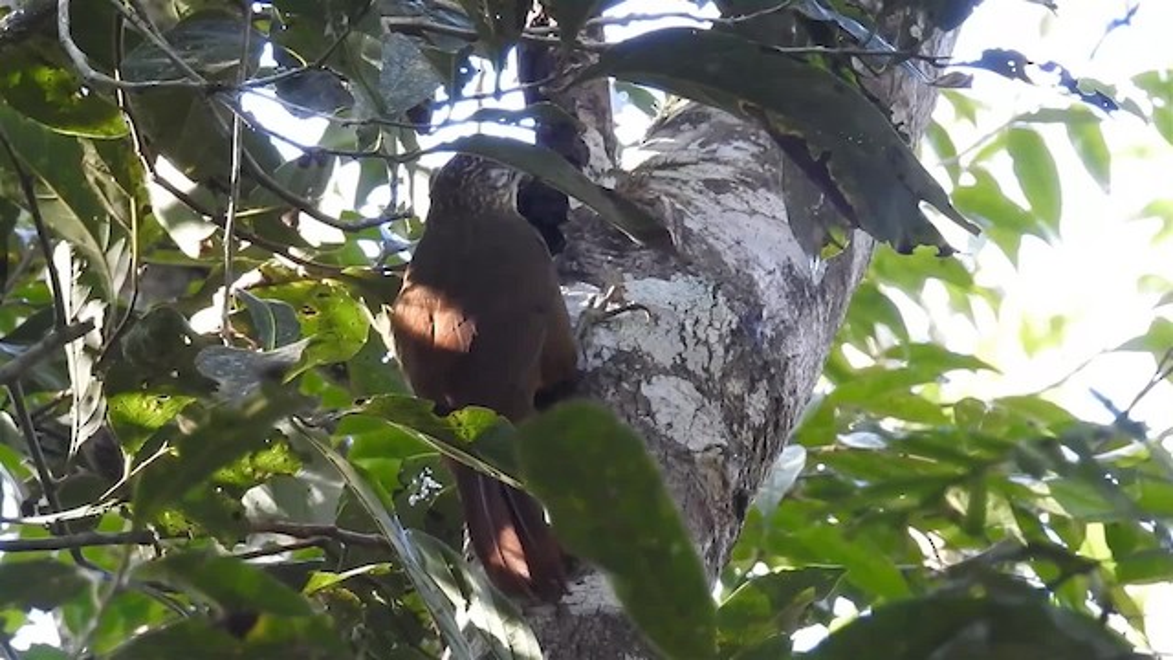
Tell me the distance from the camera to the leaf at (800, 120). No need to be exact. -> It's roughly 0.95 m from the lens.
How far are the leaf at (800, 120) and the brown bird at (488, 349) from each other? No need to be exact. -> My estimate is 0.35 m.
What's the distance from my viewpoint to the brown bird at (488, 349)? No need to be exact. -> 1.25 m.
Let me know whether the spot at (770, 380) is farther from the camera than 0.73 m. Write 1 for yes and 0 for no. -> 1
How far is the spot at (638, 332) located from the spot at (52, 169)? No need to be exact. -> roughly 0.30 m
